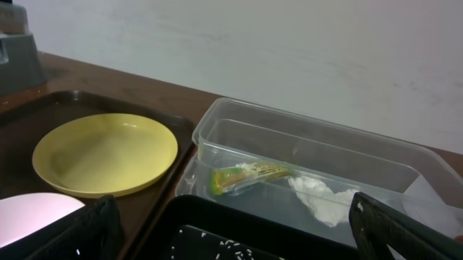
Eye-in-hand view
What is the remaining forward travel for the fingers to reach the yellow plate at (106,154)? No need to be exact.
around 226 mm
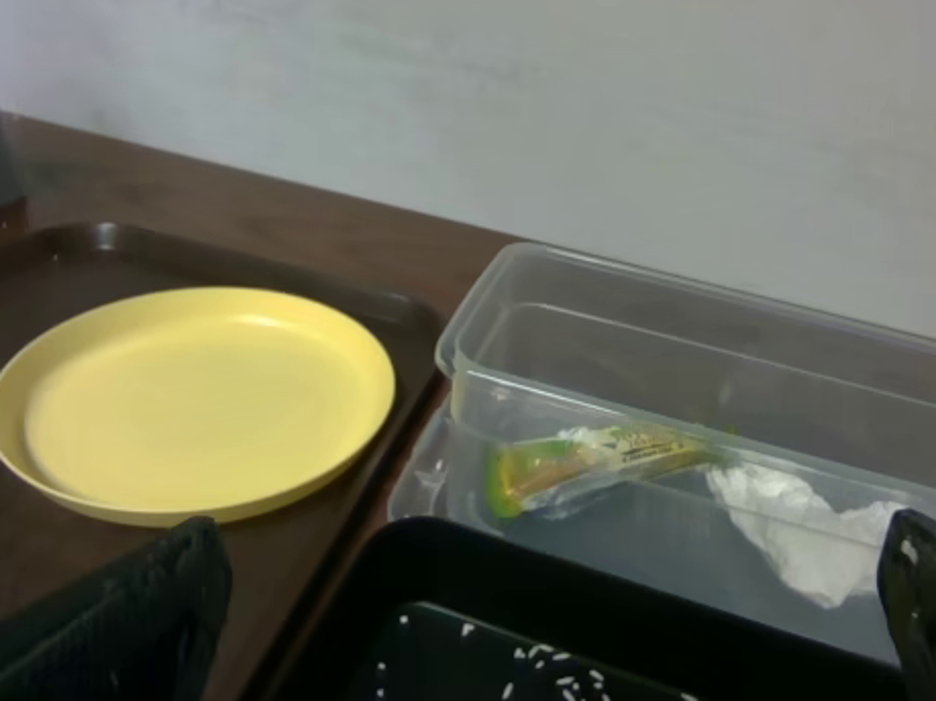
What is the remaining forward travel for the fingers to reach the yellow plate at (194,402)? No need to be exact.
around 226 mm
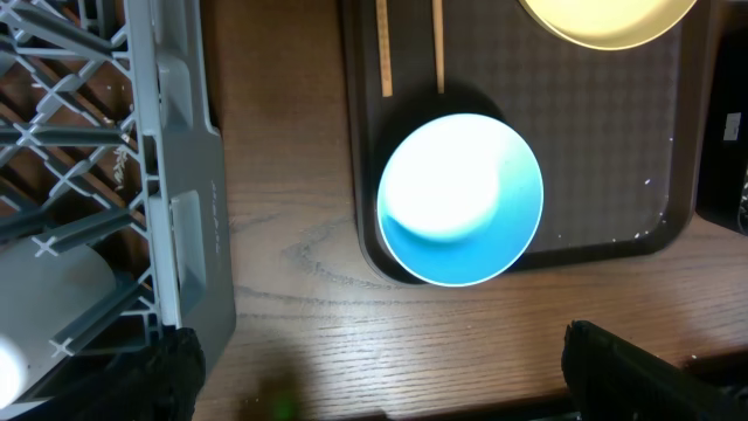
What is the remaining forward travel for the fingers to reach the light blue bowl at (458,262)? No need to be exact.
around 172 mm
